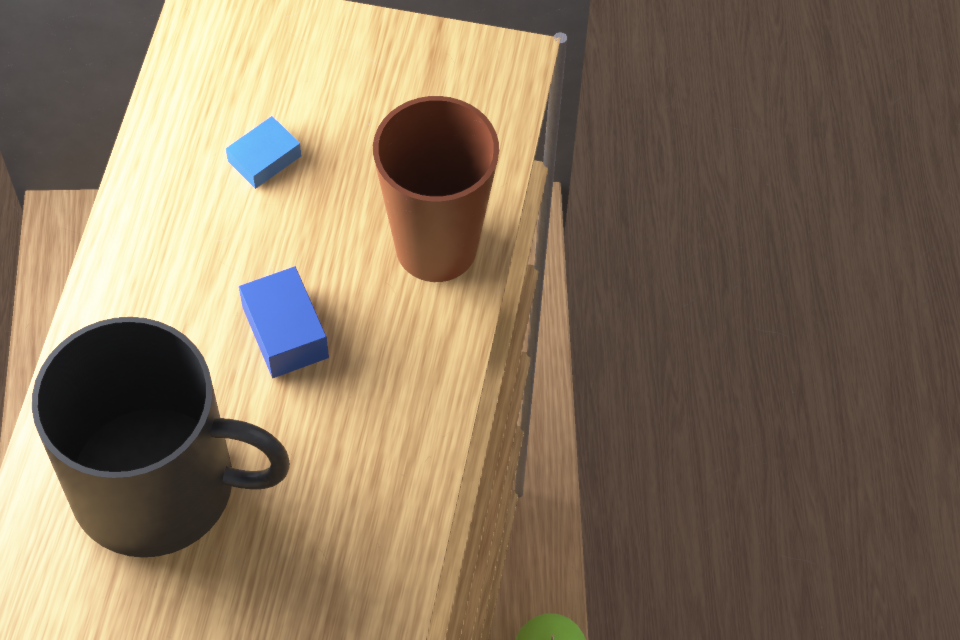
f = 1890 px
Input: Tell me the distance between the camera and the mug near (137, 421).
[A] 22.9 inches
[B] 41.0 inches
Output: [B] 41.0 inches
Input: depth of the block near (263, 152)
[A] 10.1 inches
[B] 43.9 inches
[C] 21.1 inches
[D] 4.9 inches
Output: [B] 43.9 inches
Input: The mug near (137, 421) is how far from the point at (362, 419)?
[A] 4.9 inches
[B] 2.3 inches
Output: [A] 4.9 inches
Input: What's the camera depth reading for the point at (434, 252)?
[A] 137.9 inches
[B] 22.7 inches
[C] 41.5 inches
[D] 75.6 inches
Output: [C] 41.5 inches
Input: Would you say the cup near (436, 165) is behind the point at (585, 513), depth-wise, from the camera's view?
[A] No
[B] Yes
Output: [A] No
